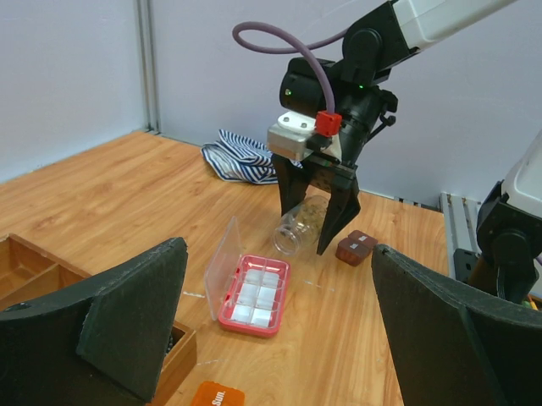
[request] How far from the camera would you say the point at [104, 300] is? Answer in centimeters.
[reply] 8 cm
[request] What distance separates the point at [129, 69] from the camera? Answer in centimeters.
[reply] 77 cm
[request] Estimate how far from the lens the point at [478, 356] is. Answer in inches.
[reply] 3 in
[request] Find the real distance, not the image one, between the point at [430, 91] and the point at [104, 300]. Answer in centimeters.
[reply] 68 cm
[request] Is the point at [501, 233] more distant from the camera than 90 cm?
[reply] nope
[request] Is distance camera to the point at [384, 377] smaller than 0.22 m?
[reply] nope
